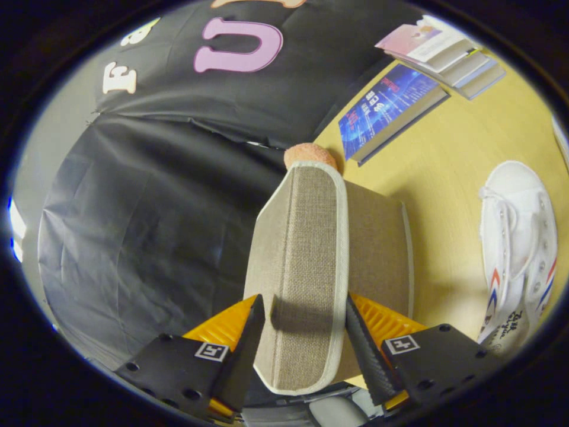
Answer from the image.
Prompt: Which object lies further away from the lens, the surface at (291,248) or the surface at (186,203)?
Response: Comparing the surface at (291,248) with the surface at (186,203), the object at greater depth is the surface at (186,203).

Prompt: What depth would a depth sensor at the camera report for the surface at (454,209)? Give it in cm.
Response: Along the camera's viewing axis, the surface at (454,209) is 17.1 centimetres out.

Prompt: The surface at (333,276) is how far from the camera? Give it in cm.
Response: The camera's distance to the surface at (333,276) comes out to 12.3 centimetres.

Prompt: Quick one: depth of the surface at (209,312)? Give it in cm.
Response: The camera sees the surface at (209,312) at a depth of 55.8 centimetres.

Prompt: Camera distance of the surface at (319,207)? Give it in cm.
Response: The camera's distance to the surface at (319,207) comes out to 14.9 centimetres.

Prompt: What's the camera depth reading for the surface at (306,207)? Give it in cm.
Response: Judging by eye, the surface at (306,207) is 14.9 centimetres from the camera.

